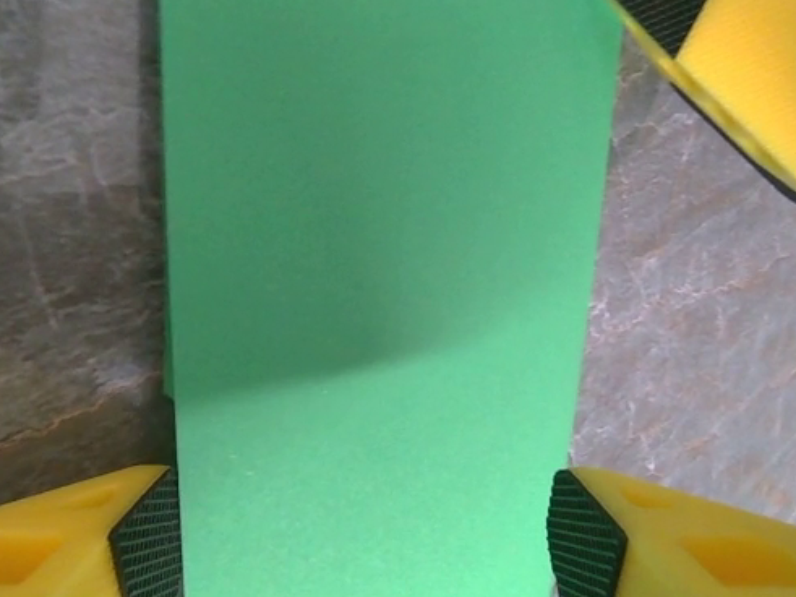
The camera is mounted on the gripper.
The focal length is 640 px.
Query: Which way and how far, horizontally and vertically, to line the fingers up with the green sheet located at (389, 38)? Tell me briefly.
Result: About 0.3 centimetres to the right and 6.0 centimetres up.
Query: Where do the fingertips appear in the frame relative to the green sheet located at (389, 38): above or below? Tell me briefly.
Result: The fingertips appear below the green sheet located at (389, 38) in the frame.
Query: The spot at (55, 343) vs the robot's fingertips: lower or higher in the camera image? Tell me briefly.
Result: The spot at (55, 343) is higher in the camera image.
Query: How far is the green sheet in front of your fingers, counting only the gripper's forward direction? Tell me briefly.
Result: I'd say 3.5 centimetres.
